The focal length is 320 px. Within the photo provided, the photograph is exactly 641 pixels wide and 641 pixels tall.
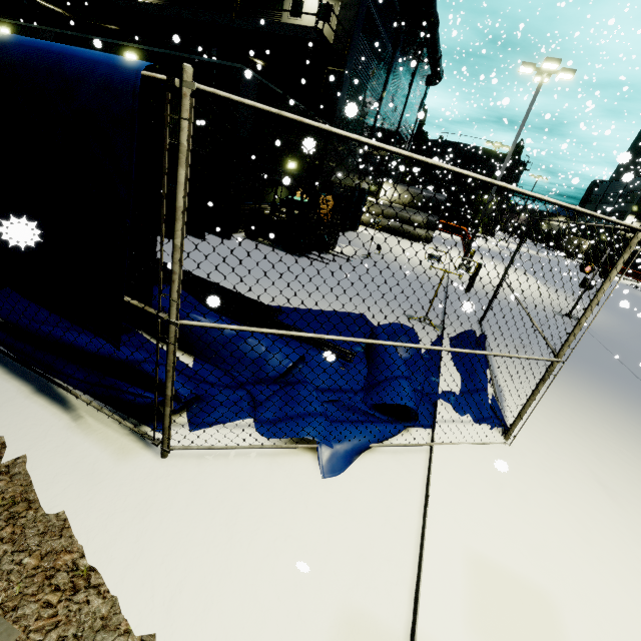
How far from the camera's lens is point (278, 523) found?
2.86 meters

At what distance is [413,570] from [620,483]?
3577 mm

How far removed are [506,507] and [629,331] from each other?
16.6 metres

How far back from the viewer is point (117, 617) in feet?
6.78

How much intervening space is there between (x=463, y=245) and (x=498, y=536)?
90.6 feet

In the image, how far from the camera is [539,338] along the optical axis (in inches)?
368

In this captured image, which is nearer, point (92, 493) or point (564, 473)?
point (92, 493)

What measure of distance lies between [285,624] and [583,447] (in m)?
4.97

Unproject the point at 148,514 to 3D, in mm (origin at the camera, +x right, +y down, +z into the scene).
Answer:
(-1432, 1616, 2672)

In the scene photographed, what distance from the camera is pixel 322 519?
9.84 ft

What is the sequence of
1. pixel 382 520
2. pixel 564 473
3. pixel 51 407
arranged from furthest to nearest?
pixel 564 473
pixel 51 407
pixel 382 520

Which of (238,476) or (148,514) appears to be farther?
(238,476)

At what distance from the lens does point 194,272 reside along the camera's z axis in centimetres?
773

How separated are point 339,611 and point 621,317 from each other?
21.8 meters

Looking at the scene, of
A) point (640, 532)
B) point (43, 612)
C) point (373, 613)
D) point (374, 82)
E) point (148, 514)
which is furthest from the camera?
point (374, 82)

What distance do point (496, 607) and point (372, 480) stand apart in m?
1.39

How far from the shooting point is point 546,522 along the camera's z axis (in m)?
3.42

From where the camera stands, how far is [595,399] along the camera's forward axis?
6516mm

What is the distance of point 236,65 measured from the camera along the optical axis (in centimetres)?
959

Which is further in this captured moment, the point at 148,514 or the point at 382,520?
the point at 382,520

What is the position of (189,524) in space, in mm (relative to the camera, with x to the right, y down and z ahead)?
(-1090, 1700, 2674)

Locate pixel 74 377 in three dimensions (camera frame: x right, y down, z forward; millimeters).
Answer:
(-2783, 640, 3627)

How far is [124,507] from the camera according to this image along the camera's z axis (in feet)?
8.77
